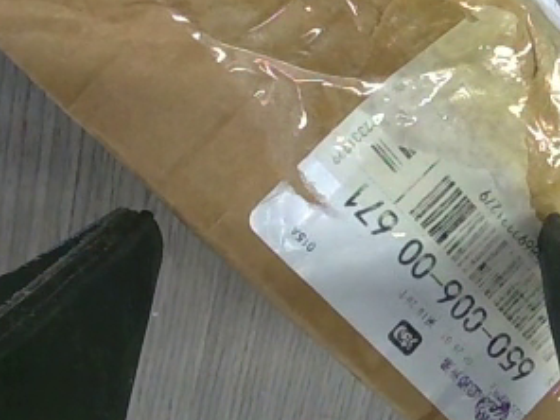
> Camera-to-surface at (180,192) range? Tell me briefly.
13.2 centimeters.
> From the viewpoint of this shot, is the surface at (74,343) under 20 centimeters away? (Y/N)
Y.
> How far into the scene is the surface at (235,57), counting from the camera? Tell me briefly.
Roughly 12.6 centimeters from the viewpoint.
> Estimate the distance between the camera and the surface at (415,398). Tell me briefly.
14.9 centimeters.
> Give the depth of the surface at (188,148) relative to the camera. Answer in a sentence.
The surface at (188,148) sits about 13.0 centimeters away.
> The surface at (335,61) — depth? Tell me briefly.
12.7 centimeters or so.
